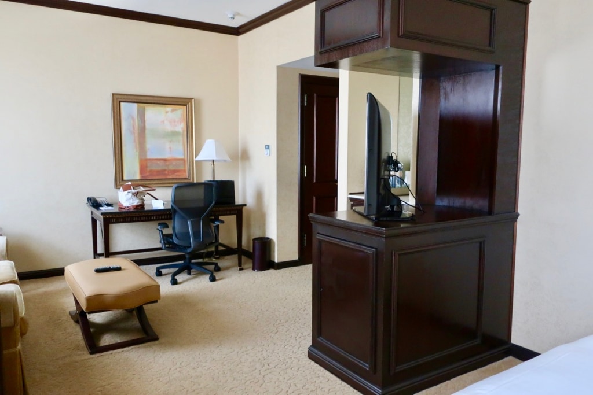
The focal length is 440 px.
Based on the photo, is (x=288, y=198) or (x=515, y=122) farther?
(x=288, y=198)

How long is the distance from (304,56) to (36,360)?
130 inches

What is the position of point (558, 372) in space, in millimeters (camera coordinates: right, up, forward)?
(689, -460, 1167)

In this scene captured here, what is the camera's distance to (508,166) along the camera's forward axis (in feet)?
8.61

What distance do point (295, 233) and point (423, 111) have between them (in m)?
2.47

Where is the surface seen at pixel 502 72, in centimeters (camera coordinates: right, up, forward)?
(117, 71, 252)

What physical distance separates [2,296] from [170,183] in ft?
10.2

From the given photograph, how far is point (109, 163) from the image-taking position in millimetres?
4738

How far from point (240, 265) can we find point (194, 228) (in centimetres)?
81

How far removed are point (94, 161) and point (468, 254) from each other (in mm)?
3834

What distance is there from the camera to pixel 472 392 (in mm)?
1086

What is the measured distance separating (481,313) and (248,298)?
80.0 inches

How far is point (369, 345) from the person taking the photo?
2299 mm

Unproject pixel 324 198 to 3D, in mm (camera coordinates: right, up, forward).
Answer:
(327, -14, 5266)

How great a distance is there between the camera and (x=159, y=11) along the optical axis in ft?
15.5

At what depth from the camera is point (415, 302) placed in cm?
231

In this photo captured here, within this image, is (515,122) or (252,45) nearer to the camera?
(515,122)

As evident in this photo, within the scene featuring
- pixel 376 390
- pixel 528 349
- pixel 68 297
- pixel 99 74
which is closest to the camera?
pixel 376 390

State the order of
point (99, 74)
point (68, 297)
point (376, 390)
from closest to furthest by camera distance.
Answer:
point (376, 390) < point (68, 297) < point (99, 74)

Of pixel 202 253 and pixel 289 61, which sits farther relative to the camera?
pixel 202 253

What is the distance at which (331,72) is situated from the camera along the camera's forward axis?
5125 millimetres

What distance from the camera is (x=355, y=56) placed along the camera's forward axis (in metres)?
2.28

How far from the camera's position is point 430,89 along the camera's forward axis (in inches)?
116
